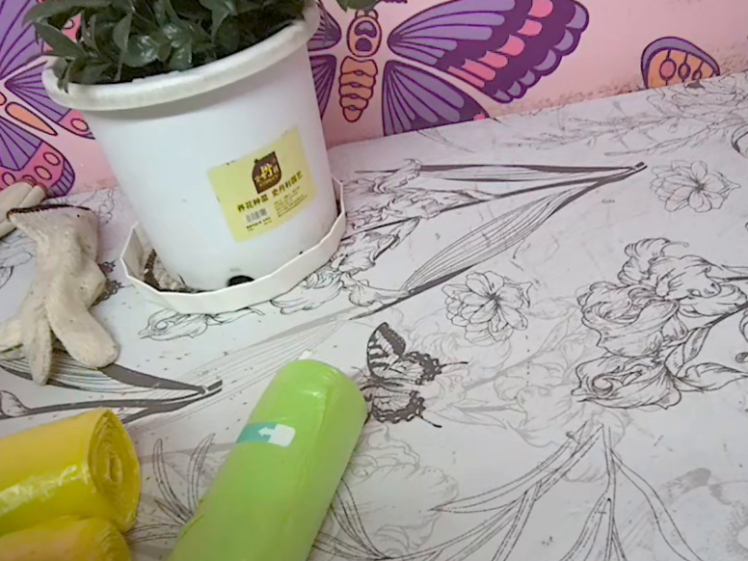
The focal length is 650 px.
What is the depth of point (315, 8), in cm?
37.5
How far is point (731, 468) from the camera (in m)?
0.292
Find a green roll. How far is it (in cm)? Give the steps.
Location: (254, 527)
Endpoints: (207, 491), (310, 550)
Apparent size = √((310 - 207)² + (550 - 491)²) = 119 px
Actual size ≈ 4.8 cm
Depth = focal length × actual size / apparent size = 650 × 4.8 / 119 = 26.2 cm
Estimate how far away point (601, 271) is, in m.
0.403
